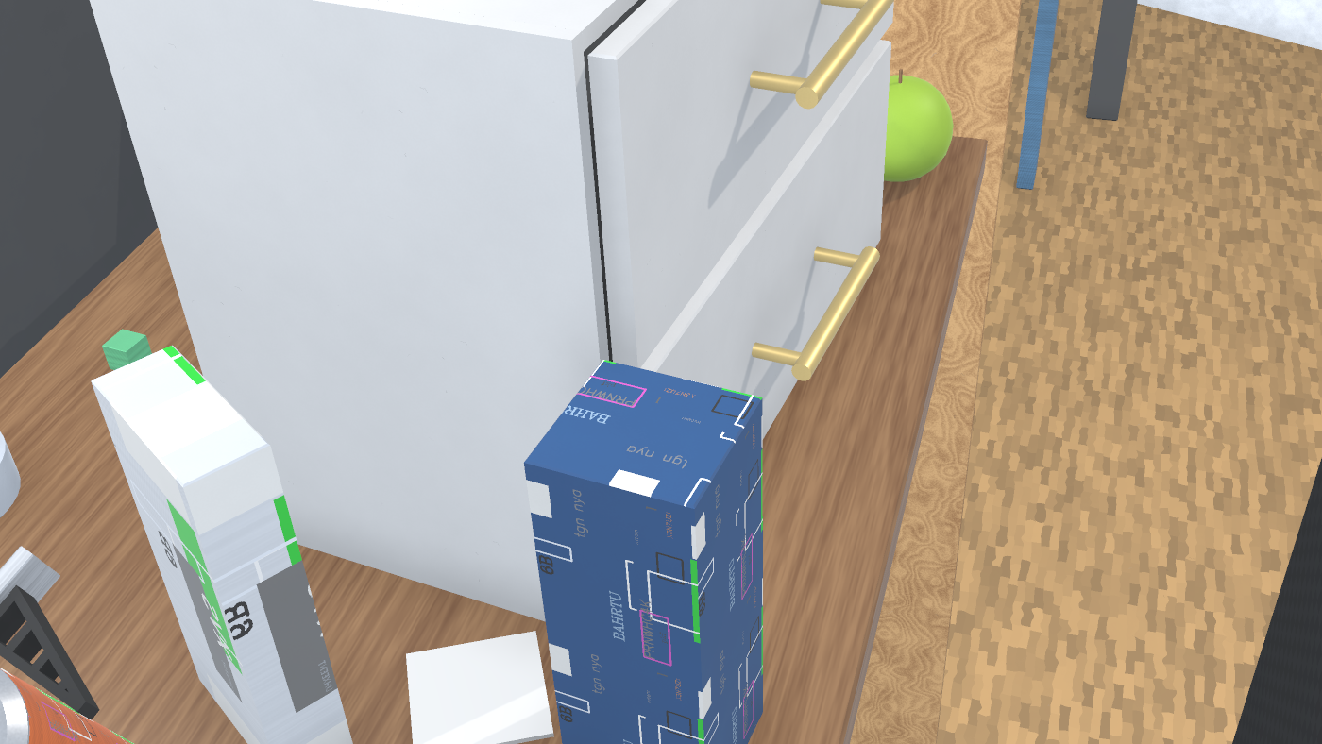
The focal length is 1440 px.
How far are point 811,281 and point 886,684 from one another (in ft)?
2.808

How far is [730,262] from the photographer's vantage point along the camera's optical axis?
704mm

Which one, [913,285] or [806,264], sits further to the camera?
[913,285]

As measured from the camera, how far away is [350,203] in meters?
0.614

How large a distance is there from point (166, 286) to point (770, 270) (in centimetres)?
45.9

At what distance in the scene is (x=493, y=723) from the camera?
67.9 centimetres

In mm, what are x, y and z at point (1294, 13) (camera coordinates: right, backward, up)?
(1376, -3135, 779)

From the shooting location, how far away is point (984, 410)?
7.291ft

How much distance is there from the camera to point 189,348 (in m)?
0.933

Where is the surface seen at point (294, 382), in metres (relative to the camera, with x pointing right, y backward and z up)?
(-0.179, -0.703, -0.005)

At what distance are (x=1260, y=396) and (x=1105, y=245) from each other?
457mm

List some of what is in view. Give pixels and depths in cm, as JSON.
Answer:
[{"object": "box", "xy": [224, 549], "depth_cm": 56.8}, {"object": "cube", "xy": [126, 348], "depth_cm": 90.3}]

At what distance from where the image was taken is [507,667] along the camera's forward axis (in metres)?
0.706

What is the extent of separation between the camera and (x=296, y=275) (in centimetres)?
65.6

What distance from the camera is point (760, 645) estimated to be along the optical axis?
0.647 m

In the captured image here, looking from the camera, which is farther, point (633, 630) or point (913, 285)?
point (913, 285)

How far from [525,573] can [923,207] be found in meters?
0.459

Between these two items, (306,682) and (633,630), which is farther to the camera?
(306,682)
